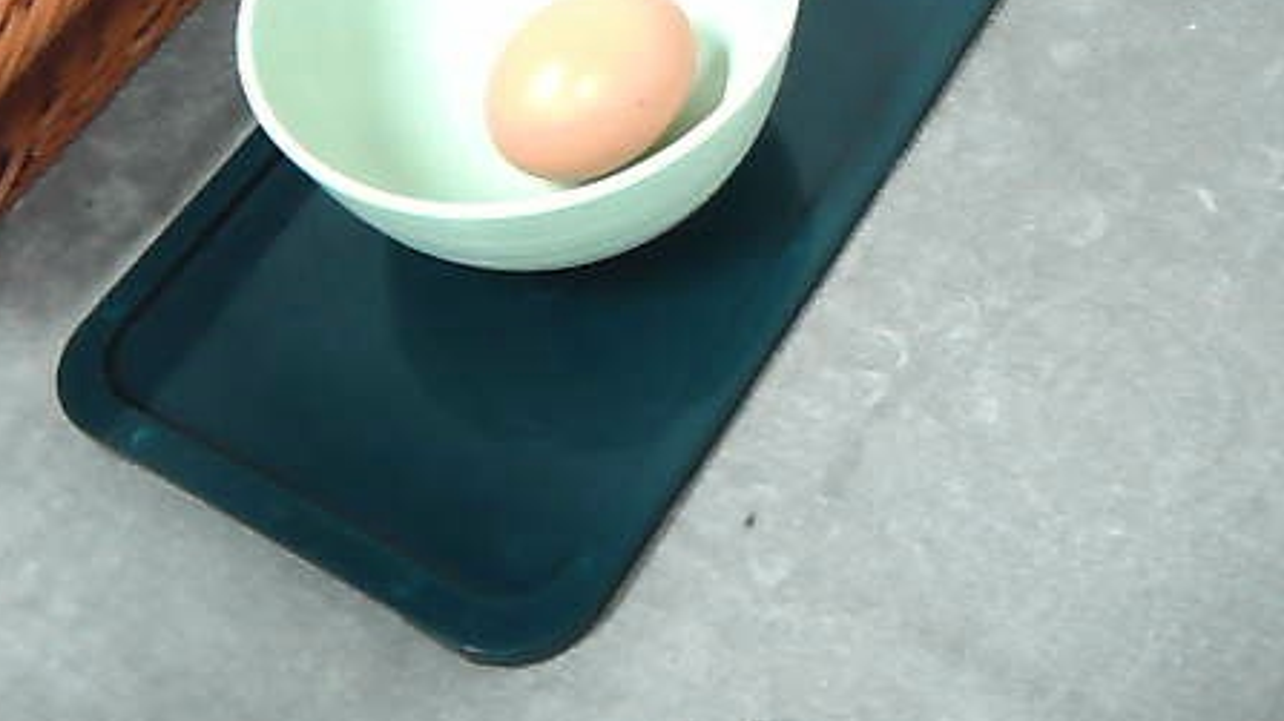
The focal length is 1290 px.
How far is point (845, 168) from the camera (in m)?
0.342
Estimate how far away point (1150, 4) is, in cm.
36.1
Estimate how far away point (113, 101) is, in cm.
38.4
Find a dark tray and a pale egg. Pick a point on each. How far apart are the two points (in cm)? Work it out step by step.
Dark tray: pixel (469, 438), depth ≈ 31.9 cm
Pale egg: pixel (596, 76), depth ≈ 31.5 cm
Gap in the image plane ≈ 9.3 cm
Depth gap = 31.9 - 31.5 = 0.4 cm
Total distance = sqrt(gap in the image plane^2 + depth gap^2) = sqrt(9.3^2 + 0.4^2) = 9.3 cm
